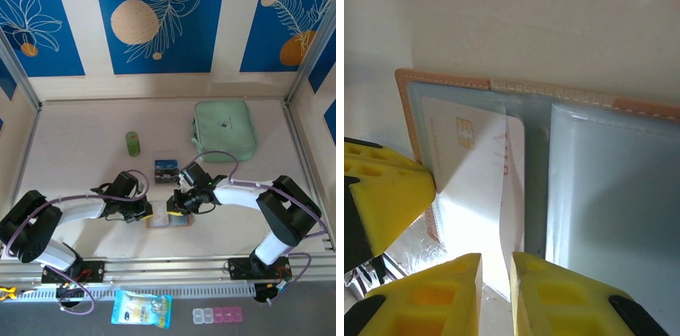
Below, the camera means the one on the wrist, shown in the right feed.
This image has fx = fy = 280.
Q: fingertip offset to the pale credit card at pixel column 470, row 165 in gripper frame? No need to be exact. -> 1 centimeter left / 2 centimeters up / 3 centimeters forward
